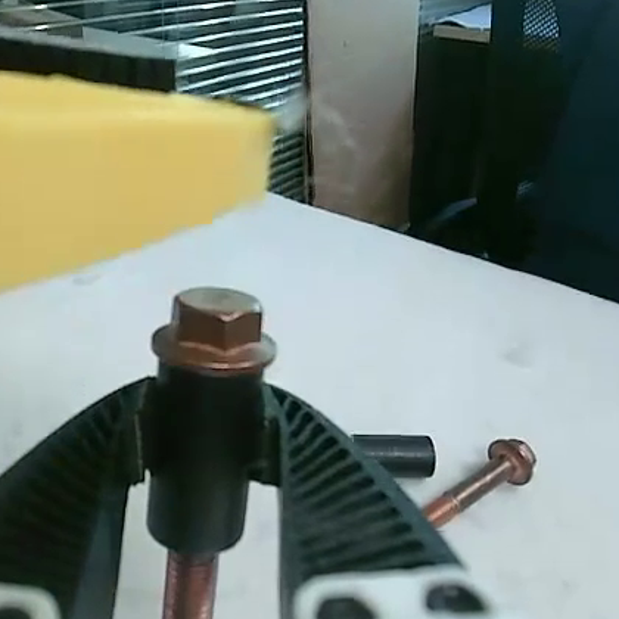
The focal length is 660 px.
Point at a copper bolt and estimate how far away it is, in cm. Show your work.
Pixel: (512, 457)
Endpoints: (429, 503), (532, 451)
Size in the image = sqrt((532 - 429)^2 + (503 - 451)^2) = 115 px
Real size ≈ 5.1 cm
Distance = focal length * real size / size in the image = 660 * 5.1 / 115 = 29.3 cm
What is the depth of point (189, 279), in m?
0.474
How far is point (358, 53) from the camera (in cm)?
125.9
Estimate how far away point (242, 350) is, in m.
0.121
